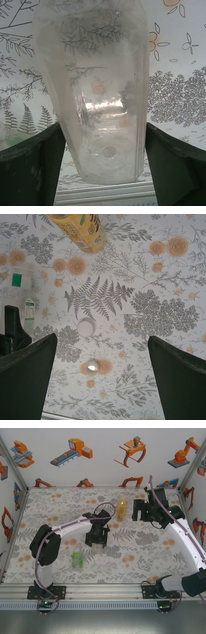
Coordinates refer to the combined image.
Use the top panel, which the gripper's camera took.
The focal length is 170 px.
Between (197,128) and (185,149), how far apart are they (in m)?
0.15

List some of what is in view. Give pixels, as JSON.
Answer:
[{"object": "clear bottle", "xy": [95, 85]}]

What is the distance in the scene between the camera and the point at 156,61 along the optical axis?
150 millimetres

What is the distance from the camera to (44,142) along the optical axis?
98 millimetres

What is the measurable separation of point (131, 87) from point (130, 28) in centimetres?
5.6

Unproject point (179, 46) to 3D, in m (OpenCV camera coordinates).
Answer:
(0.065, -0.048, 0.143)

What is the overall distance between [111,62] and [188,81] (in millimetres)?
81

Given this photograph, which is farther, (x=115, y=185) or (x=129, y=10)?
(x=115, y=185)

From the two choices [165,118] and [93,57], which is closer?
[93,57]

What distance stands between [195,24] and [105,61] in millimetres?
77

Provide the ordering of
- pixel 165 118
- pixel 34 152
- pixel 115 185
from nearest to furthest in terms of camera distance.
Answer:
1. pixel 34 152
2. pixel 165 118
3. pixel 115 185

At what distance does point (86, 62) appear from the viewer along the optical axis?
5.79 inches

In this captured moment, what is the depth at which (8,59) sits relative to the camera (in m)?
0.14

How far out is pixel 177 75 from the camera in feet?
0.53

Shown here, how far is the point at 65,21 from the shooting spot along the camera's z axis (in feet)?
0.41

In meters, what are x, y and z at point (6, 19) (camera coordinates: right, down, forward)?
(-0.070, -0.061, 0.122)

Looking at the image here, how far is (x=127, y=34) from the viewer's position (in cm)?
13.4

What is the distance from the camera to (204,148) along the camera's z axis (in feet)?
0.81
